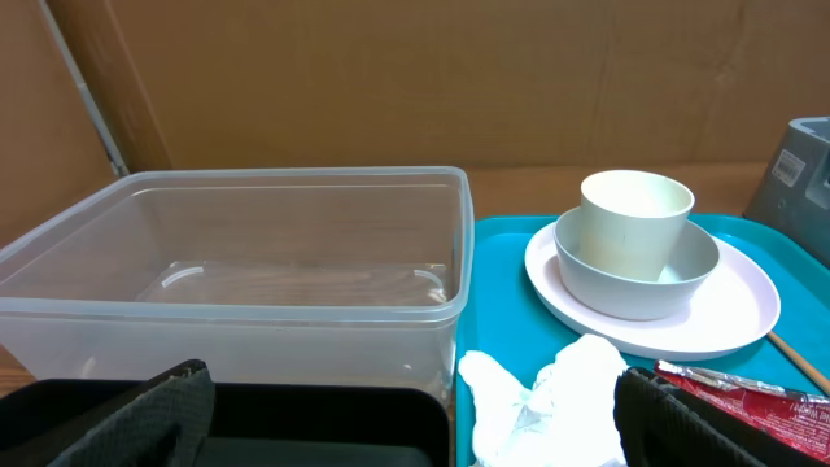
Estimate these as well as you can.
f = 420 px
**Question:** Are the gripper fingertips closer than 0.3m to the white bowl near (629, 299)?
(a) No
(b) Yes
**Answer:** b

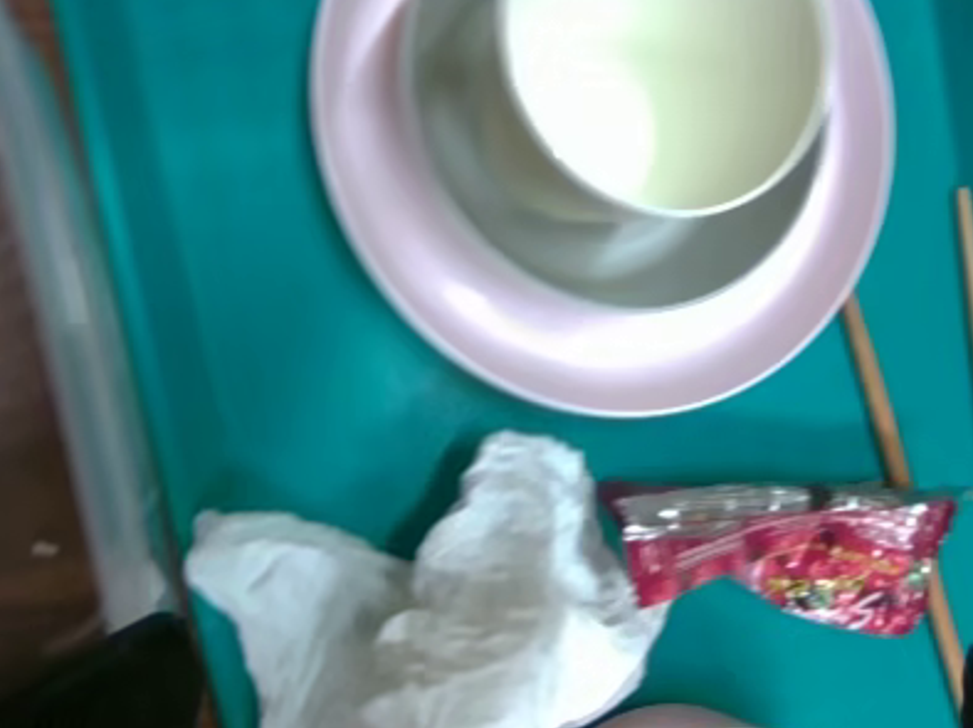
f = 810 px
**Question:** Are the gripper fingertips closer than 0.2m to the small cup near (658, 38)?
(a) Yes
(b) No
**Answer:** a

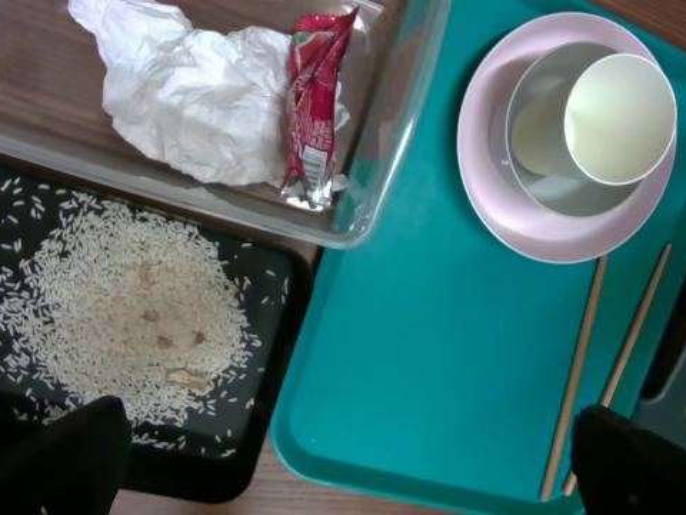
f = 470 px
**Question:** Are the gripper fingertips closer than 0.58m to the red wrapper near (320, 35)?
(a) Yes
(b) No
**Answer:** a

